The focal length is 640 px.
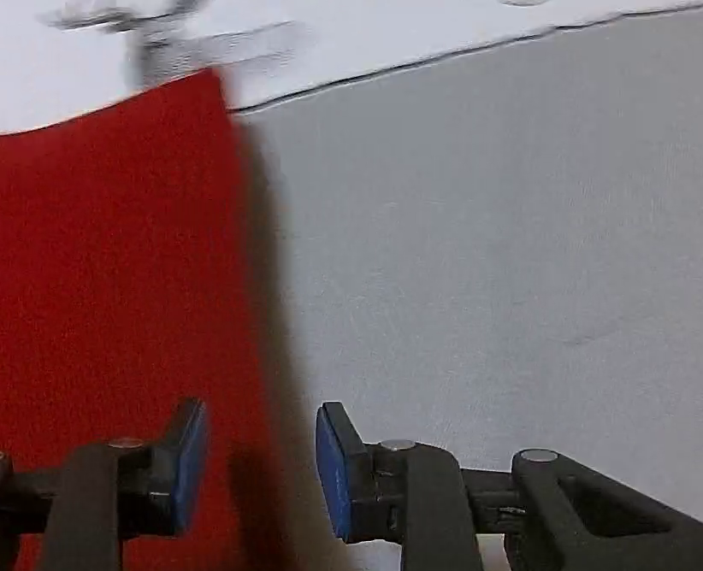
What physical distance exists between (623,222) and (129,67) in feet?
1.074

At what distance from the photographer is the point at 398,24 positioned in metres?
0.400

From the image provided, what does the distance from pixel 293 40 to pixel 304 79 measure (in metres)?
0.044

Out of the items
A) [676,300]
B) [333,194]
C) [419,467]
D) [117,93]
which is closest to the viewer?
[419,467]

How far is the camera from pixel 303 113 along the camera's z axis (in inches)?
14.11

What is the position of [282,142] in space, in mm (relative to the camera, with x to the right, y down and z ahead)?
(-37, -79, 346)

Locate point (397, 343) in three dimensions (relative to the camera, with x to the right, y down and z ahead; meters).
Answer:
(0.020, 0.025, 0.274)

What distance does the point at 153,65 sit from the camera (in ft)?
1.310

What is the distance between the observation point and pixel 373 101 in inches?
14.14

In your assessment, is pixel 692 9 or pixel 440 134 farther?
pixel 692 9

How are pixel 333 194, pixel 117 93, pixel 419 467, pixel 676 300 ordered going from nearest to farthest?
pixel 419 467 < pixel 676 300 < pixel 333 194 < pixel 117 93

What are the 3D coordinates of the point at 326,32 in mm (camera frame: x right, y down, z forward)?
(-14, -168, 403)

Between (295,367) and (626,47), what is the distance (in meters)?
0.300

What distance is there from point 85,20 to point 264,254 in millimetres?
295

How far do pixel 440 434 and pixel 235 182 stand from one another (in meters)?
0.161

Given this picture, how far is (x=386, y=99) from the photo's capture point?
0.359 m

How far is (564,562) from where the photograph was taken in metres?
0.067

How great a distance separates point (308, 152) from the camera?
1.118 feet

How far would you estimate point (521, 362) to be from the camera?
0.865 feet

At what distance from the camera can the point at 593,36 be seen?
38.2cm

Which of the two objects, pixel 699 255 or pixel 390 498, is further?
pixel 699 255

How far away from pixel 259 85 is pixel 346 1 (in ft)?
0.343

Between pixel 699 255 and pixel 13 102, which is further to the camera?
pixel 13 102
